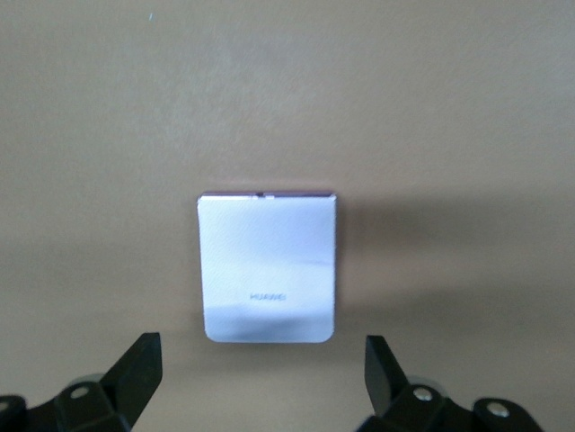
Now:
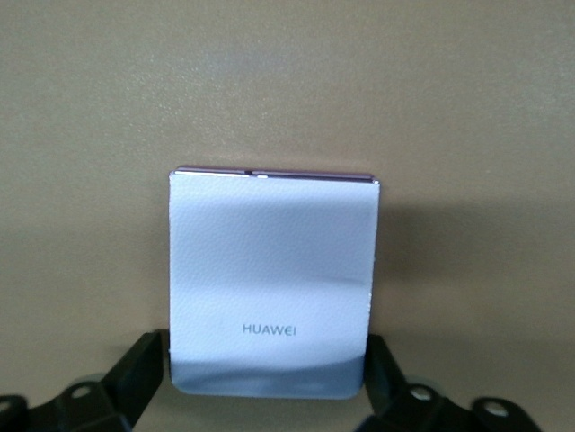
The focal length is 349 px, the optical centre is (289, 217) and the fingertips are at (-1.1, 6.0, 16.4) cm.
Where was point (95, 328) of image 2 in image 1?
[151, 304]
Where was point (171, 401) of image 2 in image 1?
[207, 348]
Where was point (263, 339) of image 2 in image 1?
[264, 303]
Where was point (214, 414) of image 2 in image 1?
[237, 356]
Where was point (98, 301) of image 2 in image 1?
[152, 284]
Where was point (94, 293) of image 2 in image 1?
[150, 280]
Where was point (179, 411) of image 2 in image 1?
[213, 355]
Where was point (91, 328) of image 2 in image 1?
[148, 303]
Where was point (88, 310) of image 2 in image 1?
[146, 292]
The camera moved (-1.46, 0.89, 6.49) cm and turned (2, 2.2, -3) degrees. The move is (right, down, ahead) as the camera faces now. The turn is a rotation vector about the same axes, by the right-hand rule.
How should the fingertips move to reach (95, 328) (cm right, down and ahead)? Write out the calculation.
Same point in image 1: (151, 304)
Lens distortion: small
Corrected for the turn = (151, 304) rotated by (-2, -2.2, 3) degrees = (129, 311)
Parallax in x = 129 - 95 = 34 px
Pixels from centre = 129 - 289 = -160 px
Depth = (focal length * move right - pixels from centre * move ahead) / parallax = (349 * (-1.46) - (-160) * 6.49) / 34 = (-509.54 - (-1038.4)) / 34 = 528.86 / 34 = 15.6 cm
Right of the camera = (x - centre x) * depth / focal length = (95 - 289) * 15.6 / 349 = -8.7 cm
Down from the camera = (y - centre y) * depth / focal length = (328 - 217) * 15.6 / 349 = 5.0 cm
From the fingertips = (right, down, depth) - fingertips = (-8.7, 5.0, 15.6) - (-1.1, 6.0, 16.4) = (-7.6, -1.0, -0.8) cm
Between the fingers? no
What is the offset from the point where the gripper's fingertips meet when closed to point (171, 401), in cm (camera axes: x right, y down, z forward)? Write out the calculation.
Same point in image 1: (207, 348)
Lens distortion: small
Corrected for the turn = (207, 348) rotated by (-2, -2.2, 3) degrees = (184, 359)
Parallax in y = 359 - 401 = -42 px
Pixels from centre = 359 - 217 = 142 px
Depth = (focal length * move down - pixels from centre * move ahead) / parallax = (349 * 0.89 - 142 * 6.49) / (-42) = (310.61 - 921.58) / (-42) = -610.97 / (-42) = 14.5 cm
Right of the camera = (x - centre x) * depth / focal length = (171 - 289) * 14.5 / 349 = -4.9 cm
Down from the camera = (y - centre y) * depth / focal length = (401 - 217) * 14.5 / 349 = 7.6 cm
From the fingertips = (right, down, depth) - fingertips = (-4.9, 7.6, 14.5) - (-1.1, 6.0, 16.4) = (-3.8, 1.6, -1.9) cm
Between the fingers? maybe
